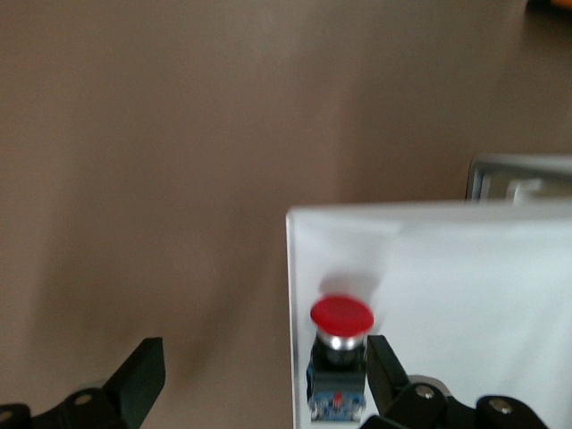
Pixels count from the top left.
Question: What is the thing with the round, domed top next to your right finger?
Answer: A push-button switch

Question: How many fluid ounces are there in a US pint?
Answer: 16 fluid ounces

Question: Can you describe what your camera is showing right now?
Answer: My black gripper fingers are at the bottom of the view, with one of them beside a push button that's in a white tray or box. The rest is mostly a plain brown surface, with part of a grey-edged object behind the white container and a bit of something dark and orange in the top right corner.

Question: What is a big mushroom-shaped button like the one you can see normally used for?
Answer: Stopping a machine in an emergency

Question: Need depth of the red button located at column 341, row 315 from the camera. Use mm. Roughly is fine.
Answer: As far as I can tell, the red button located at column 341, row 315 is 221 mm from the camera.

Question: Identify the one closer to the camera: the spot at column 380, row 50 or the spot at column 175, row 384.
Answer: Looking at the spot at column 380, row 50 and the spot at column 175, row 384, what sits nearer the lens is the spot at column 380, row 50.

